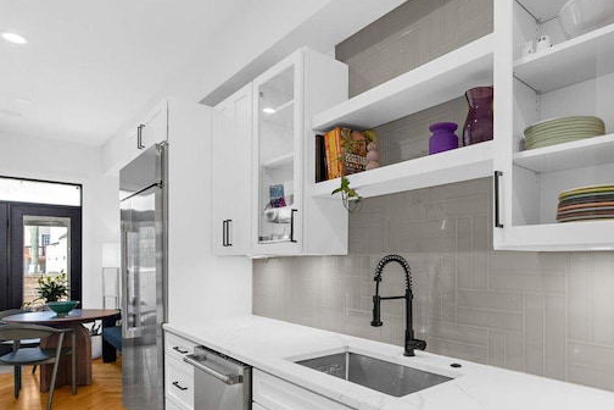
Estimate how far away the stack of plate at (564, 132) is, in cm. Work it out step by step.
Edge pixels: (523, 138), (604, 122)
Actual span ≈ 23.1 cm
Span in the image = sqrt((604 - 523)^2 + (138 - 122)^2) = 83 px
Focal length ≈ 430 px
Distance from the camera = focal length * actual span / span in the image = 430 * 23.1 / 83 = 119.7 cm
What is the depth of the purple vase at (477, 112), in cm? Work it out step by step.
Edge pixels: (478, 86), (478, 143)
Actual span ≈ 20.3 cm
Span in the image = 143 - 86 = 57 px
Distance from the camera = focal length * actual span / span in the image = 430 * 20.3 / 57 = 153.1 cm
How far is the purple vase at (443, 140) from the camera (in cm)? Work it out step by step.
Edge pixels: (443, 122), (443, 152)
Actual span ≈ 11.9 cm
Span in the image = 152 - 122 = 30 px
Distance from the camera = focal length * actual span / span in the image = 430 * 11.9 / 30 = 170.6 cm
